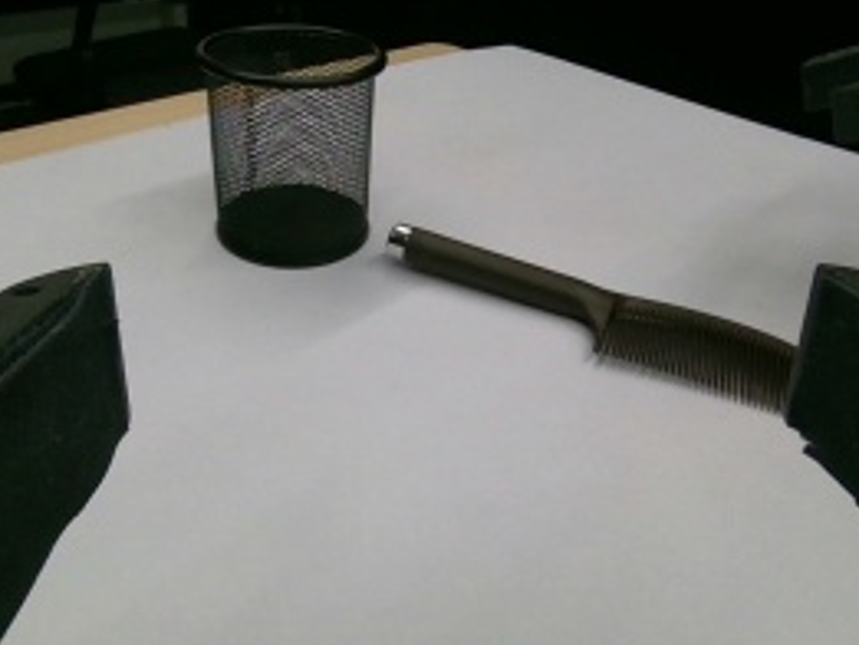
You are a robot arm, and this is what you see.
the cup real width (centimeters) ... 7.6
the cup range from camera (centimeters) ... 34.0
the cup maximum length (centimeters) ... 12.5
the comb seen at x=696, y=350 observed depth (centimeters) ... 32.5
